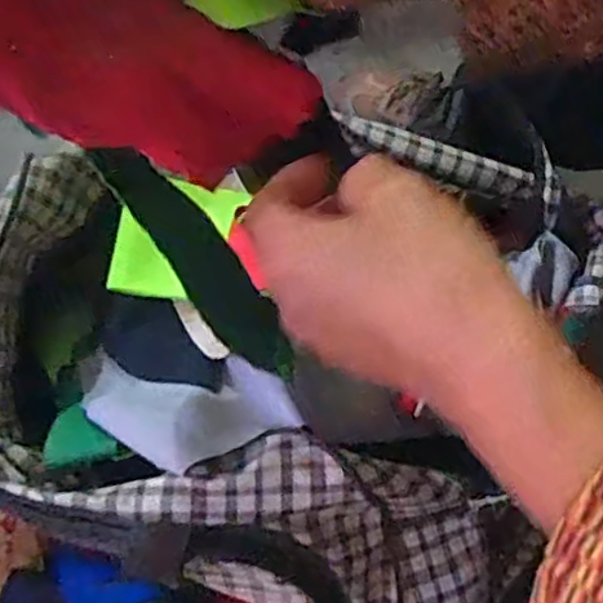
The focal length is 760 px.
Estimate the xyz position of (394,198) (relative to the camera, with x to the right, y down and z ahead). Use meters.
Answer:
(0.030, -0.033, 0.239)

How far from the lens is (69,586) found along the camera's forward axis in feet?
1.95

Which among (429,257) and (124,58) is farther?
(124,58)

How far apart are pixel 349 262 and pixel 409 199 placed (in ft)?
0.09

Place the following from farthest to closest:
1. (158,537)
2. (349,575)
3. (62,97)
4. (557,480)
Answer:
(349,575), (158,537), (62,97), (557,480)

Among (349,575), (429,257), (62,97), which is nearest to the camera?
(429,257)

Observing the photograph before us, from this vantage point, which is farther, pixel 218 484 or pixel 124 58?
pixel 218 484

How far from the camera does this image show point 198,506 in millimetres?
462

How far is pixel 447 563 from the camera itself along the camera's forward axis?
52.8 cm

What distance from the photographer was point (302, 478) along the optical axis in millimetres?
466

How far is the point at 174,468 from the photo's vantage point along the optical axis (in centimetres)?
46.8

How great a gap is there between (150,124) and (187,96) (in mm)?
19

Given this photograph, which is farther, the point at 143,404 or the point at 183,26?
the point at 143,404

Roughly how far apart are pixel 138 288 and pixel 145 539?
6.50 inches

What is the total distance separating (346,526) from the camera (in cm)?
49.9

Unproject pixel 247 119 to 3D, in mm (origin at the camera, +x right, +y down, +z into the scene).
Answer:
(-22, -76, 316)

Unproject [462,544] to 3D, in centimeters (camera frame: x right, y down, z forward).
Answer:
(11.1, 16.5, 52.8)

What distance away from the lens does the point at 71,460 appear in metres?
0.50

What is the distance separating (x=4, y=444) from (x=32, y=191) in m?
0.16

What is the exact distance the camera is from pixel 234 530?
18.39 inches

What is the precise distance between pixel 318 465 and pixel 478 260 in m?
0.28

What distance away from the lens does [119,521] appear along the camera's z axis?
46.6 centimetres

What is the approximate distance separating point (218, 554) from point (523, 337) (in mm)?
319
